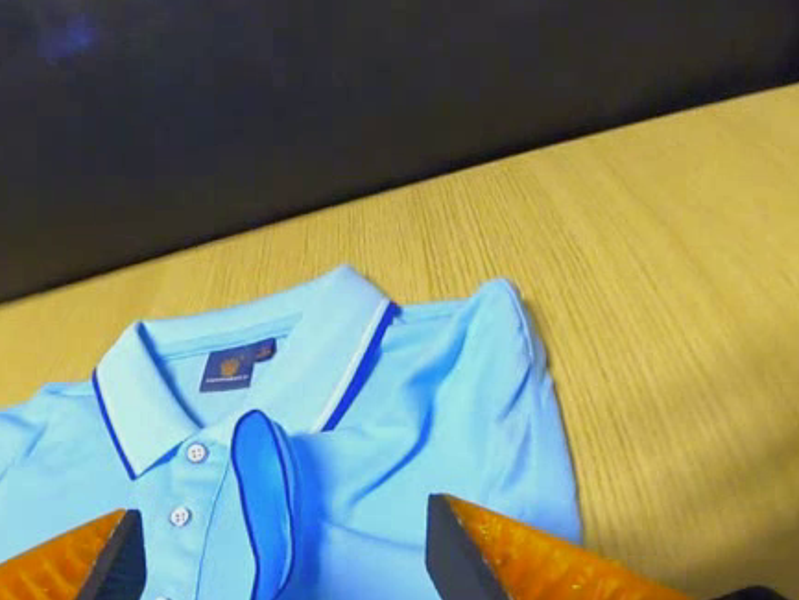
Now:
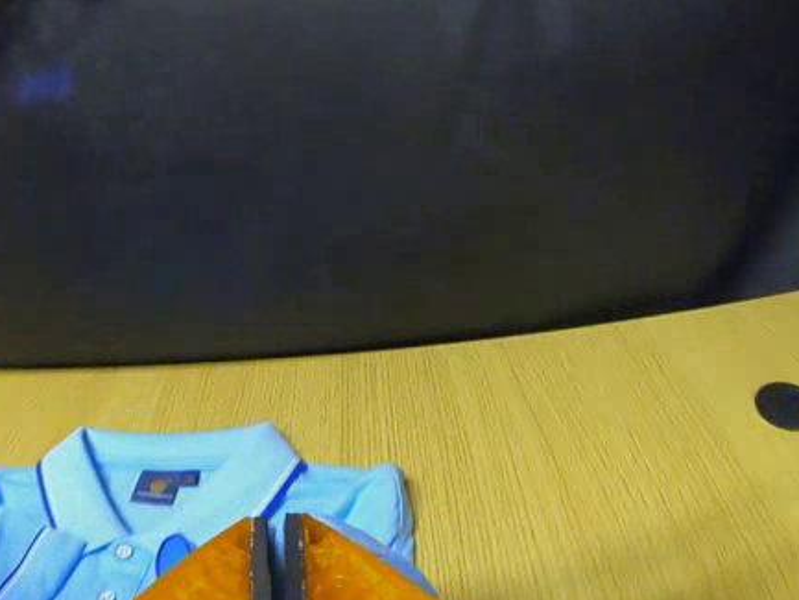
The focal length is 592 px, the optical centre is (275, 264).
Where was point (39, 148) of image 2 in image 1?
[22, 30]
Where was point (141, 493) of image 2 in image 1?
[211, 380]
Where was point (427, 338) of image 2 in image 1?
[504, 158]
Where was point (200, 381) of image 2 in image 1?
[263, 250]
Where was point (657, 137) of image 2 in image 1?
out of view
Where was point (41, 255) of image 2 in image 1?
[56, 147]
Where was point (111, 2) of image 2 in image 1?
out of view
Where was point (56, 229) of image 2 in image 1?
[63, 113]
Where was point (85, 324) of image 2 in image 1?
[124, 214]
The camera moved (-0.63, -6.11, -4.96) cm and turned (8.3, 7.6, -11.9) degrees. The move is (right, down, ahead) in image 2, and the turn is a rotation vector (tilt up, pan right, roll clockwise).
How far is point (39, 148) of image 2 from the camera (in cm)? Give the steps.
In image 1: (22, 30)
Lens distortion: too large to triangulate
Estimated depth ≈ 35.5 cm
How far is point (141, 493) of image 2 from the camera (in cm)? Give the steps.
In image 1: (211, 380)
Lens distortion: too large to triangulate
Estimated depth ≈ 33.0 cm
